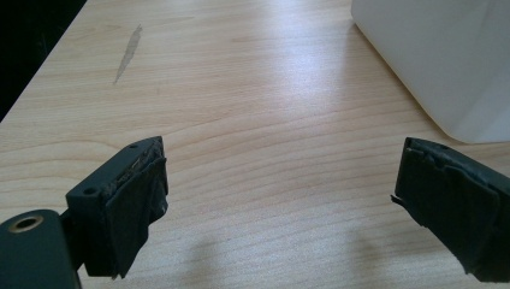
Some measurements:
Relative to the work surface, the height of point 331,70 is 0.0 cm.
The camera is 11.6 cm above the work surface.
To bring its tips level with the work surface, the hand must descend 2.3 cm.
